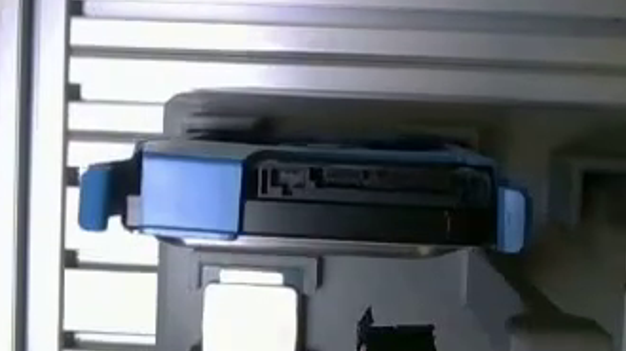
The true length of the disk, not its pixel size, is 4 inches.
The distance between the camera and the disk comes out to 8 inches.
